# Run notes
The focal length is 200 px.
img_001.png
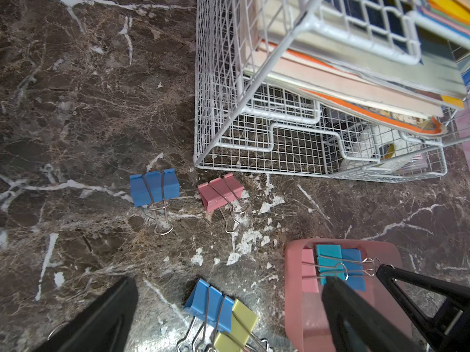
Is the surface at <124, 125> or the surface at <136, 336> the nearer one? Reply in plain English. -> Weighing the surface at <124, 125> against the surface at <136, 336> for camera distance, the nearer is the surface at <136, 336>.
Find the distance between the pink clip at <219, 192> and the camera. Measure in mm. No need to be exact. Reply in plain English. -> The distance from the camera to the pink clip at <219, 192> is 239 mm.
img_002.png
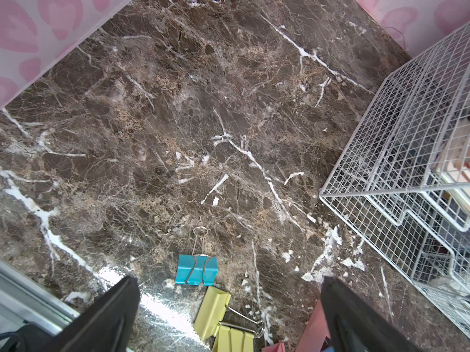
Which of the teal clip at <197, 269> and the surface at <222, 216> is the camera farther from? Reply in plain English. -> In terms of distance to the camera, between the teal clip at <197, 269> and the surface at <222, 216> the larger belongs to the surface at <222, 216>.
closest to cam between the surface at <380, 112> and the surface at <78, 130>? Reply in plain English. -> Looking at the surface at <380, 112> and the surface at <78, 130>, what sits nearer the lens is the surface at <78, 130>.
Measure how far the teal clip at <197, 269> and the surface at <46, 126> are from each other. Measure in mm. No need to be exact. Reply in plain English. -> The straight-line distance between the teal clip at <197, 269> and the surface at <46, 126> is 255 mm.
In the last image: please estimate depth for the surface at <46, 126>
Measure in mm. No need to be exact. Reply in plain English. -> In camera coordinates, the surface at <46, 126> has a depth of 242 mm.
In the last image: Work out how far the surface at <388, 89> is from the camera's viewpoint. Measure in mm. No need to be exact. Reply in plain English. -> The camera sees the surface at <388, 89> at a depth of 364 mm.
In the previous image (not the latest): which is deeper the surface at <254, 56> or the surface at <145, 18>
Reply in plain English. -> Of the surface at <254, 56> and the surface at <145, 18>, the more distant from the viewpoint is the surface at <145, 18>.
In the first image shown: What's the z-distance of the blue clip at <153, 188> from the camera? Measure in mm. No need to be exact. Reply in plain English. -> The distance between the lens and the blue clip at <153, 188> is 212 mm.
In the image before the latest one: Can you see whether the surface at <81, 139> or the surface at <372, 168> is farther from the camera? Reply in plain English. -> Given the surface at <81, 139> and the surface at <372, 168>, the farther one from the lens is the surface at <372, 168>.
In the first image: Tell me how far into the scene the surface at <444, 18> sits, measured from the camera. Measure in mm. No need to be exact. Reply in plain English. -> Relative to the camera, the surface at <444, 18> sits at a depth of 105 mm.
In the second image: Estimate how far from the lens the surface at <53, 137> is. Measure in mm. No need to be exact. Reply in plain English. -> Measured from the camera, the surface at <53, 137> is 243 mm away.
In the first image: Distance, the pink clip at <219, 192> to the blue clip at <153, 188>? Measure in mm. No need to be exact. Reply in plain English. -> The distance of the pink clip at <219, 192> from the blue clip at <153, 188> is about 74 mm.
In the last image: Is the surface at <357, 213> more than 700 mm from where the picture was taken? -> No
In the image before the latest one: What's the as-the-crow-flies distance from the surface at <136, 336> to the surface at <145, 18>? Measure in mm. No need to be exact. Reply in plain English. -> Measured in 3D, the distance from the surface at <136, 336> to the surface at <145, 18> is 369 mm.
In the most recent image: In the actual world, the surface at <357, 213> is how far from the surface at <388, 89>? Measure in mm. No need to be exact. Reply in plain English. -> The straight-line distance between the surface at <357, 213> and the surface at <388, 89> is 218 mm.
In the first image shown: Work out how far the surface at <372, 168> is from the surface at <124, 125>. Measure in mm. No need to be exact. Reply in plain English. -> The surface at <372, 168> and the surface at <124, 125> are 321 mm apart.
